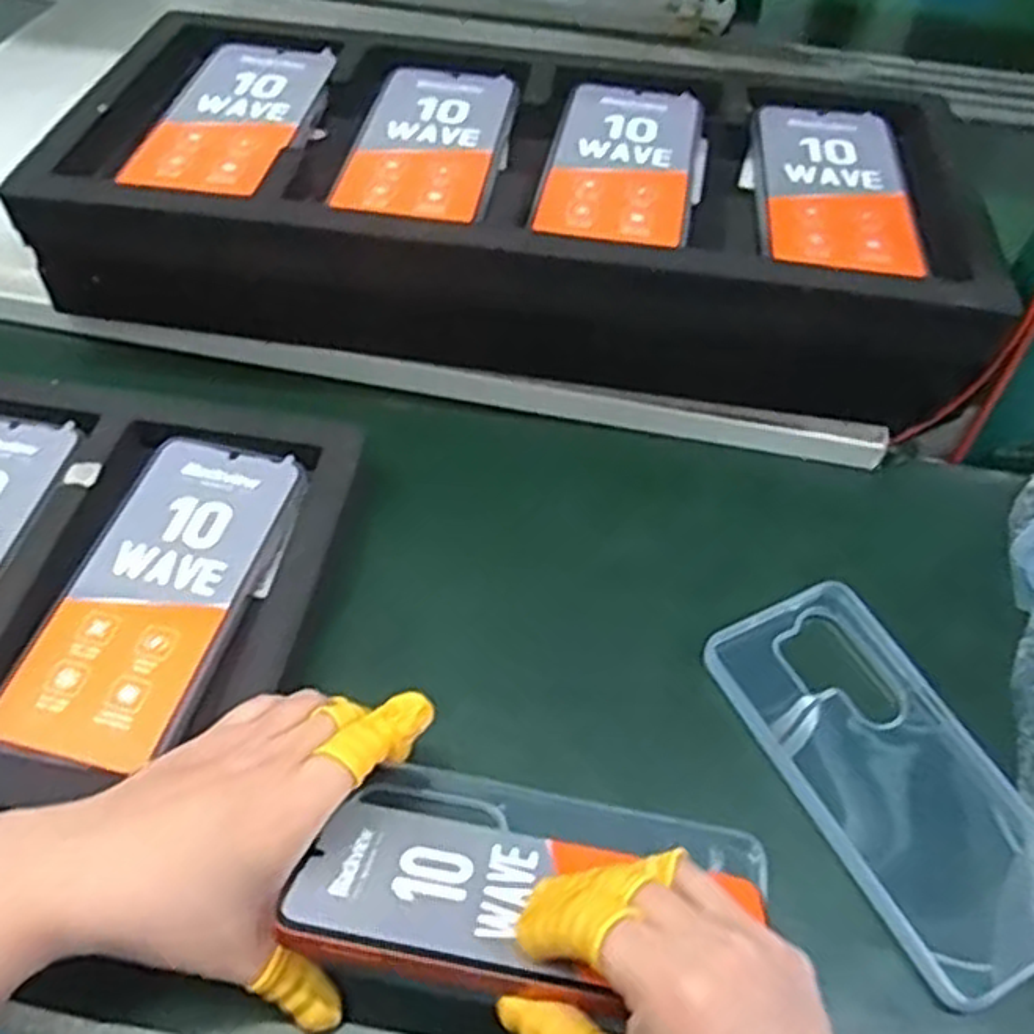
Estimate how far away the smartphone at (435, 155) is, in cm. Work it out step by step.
Edges: (329, 206), (513, 82)
Real size across the view ≈ 12.2 cm
Size in pixels = √((513 − 329)² + (206 − 82)²) = 222 px
Focal length ≈ 930 px
Depth = focal length × real size ÷ size in pixels = 930 × 12.2 ÷ 222 = 51.1 cm
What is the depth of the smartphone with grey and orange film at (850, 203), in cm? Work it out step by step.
Edges: (756, 192), (909, 192)
Real size across the view ≈ 8.2 cm
Size in pixels = 909 − 756 = 153 px
Depth = focal length × real size ÷ size in pixels = 930 × 8.2 ÷ 153 = 49.8 cm
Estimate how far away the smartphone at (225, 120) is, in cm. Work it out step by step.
Edges: (116, 183), (335, 56)
Real size across the view ≈ 14.1 cm
Size in pixels = √((335 − 116)² + (183 − 56)²) = 253 px
Depth = focal length × real size ÷ size in pixels = 930 × 14.1 ÷ 253 = 51.8 cm
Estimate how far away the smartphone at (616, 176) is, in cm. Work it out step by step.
Edges: (627, 88), (606, 242)
Real size across the view ≈ 8.5 cm
Size in pixels = √((627 − 606)² + (242 − 88)²) = 155 px
Depth = focal length × real size ÷ size in pixels = 930 × 8.5 ÷ 155 = 51.0 cm
